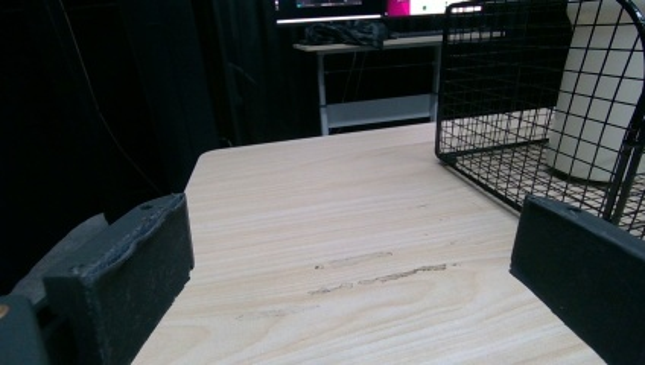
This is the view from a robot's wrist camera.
Could you tell me how far apart pixel (286,40) and pixel (358,149) really are, in metres?

about 1.59 m

I'm trying to tell which is farther from the camera, pixel (266,19) or pixel (52,251).

pixel (266,19)

What's the distance from my viewpoint to pixel (175,333), in metres?

about 0.20 m

Which has the larger depth value, pixel (384,61) or pixel (358,149)?

pixel (384,61)

